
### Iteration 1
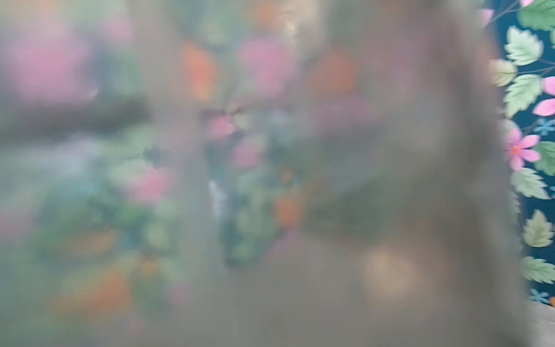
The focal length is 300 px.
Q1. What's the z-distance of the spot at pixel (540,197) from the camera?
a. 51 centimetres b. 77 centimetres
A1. a


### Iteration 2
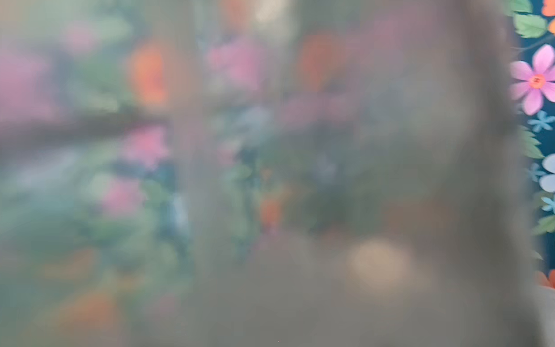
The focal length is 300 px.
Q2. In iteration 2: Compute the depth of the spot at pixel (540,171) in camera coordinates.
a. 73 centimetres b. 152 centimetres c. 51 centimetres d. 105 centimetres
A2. c

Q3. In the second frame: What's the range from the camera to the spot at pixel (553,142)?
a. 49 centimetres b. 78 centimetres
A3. a


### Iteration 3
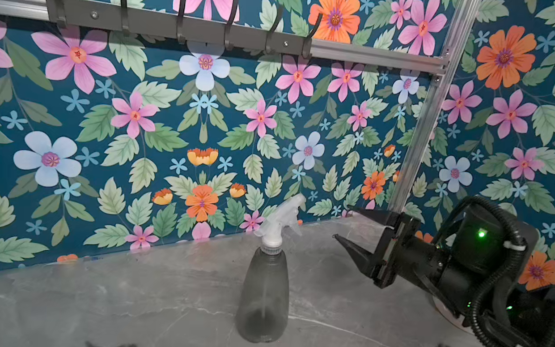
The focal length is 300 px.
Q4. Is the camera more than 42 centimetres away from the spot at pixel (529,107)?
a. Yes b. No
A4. a

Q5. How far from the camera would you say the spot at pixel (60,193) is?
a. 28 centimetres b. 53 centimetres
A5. b

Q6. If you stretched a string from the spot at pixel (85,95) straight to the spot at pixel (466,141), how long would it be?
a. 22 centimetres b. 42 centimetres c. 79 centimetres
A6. c

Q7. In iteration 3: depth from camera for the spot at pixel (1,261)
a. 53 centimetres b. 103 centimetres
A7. a


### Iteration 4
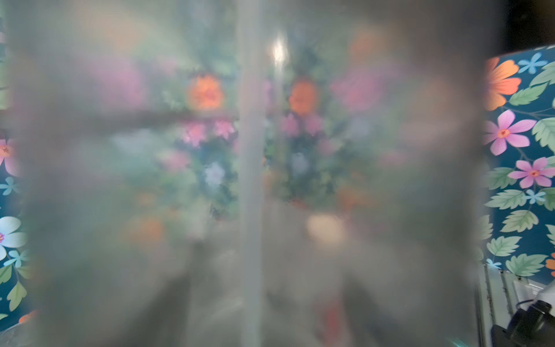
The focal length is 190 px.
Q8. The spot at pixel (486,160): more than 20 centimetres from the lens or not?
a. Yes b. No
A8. a

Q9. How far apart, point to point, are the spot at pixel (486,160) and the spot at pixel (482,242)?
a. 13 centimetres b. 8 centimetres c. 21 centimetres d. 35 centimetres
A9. c

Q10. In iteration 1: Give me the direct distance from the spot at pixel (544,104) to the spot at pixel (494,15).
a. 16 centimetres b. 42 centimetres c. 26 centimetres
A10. a

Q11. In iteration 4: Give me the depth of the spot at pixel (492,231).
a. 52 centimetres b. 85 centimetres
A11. a

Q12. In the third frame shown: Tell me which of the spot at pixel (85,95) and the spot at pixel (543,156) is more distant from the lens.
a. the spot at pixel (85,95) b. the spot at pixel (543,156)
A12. b

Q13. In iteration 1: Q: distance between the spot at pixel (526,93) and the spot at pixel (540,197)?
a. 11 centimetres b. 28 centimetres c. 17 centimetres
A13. c

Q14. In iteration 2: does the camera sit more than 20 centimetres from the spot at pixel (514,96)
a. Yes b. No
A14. a

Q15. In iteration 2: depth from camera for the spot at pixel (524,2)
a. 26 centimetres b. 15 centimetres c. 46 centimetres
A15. c

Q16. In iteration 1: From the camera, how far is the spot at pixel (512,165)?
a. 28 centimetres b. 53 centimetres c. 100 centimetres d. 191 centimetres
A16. b

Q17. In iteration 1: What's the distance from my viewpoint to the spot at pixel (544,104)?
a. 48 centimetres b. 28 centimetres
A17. a

